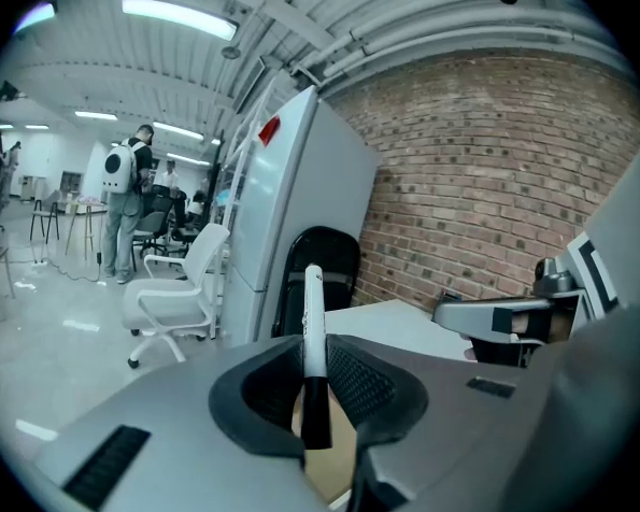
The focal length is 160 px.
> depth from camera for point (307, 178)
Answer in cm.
It's roughly 58 cm from the lens.
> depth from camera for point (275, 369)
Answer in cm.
It's roughly 8 cm from the lens.
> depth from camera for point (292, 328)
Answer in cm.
It's roughly 62 cm from the lens.
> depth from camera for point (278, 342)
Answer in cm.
It's roughly 10 cm from the lens.
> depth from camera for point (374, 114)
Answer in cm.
It's roughly 94 cm from the lens.
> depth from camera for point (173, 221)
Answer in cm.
It's roughly 195 cm from the lens.
